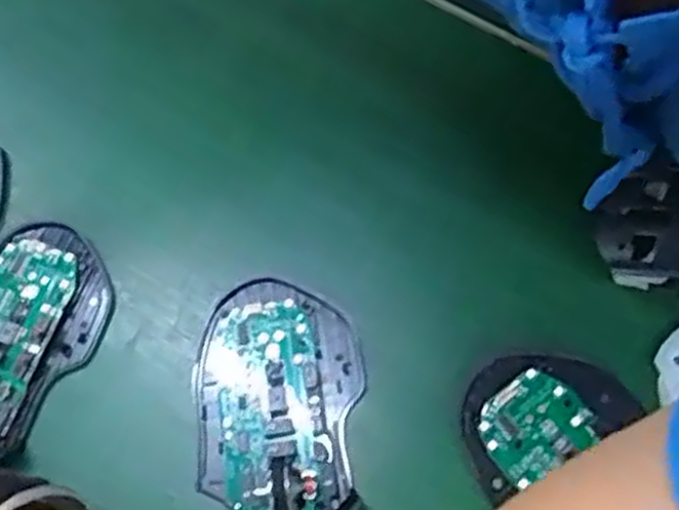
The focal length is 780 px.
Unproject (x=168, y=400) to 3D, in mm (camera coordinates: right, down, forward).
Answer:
(-78, 66, 354)

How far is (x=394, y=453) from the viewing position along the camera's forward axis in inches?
16.33

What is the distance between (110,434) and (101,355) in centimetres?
3.7

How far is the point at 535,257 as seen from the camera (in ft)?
1.430

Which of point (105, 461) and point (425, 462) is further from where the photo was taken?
point (425, 462)

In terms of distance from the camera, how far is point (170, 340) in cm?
36.4

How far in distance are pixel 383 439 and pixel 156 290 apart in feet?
0.483

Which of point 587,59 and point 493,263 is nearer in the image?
point 587,59

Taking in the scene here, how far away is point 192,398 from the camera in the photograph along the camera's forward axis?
35.3 centimetres

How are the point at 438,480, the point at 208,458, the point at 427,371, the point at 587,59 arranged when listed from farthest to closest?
the point at 427,371
the point at 438,480
the point at 208,458
the point at 587,59

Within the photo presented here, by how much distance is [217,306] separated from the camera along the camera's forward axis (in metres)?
0.364

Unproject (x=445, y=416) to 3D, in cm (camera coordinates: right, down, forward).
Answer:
(5.7, 8.6, 41.7)

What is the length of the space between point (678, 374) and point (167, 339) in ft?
0.744

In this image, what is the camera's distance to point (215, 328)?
0.358m

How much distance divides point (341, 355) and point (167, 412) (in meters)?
0.082

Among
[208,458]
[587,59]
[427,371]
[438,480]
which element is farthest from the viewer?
[427,371]

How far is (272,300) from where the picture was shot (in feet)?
1.176

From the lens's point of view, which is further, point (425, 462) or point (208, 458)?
point (425, 462)

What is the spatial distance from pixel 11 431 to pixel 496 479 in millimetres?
214

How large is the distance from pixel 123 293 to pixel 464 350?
0.187 metres

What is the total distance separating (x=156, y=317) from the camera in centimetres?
37.0

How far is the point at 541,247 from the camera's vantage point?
1.430 ft

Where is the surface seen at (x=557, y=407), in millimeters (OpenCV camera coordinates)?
(93, 65, 335)
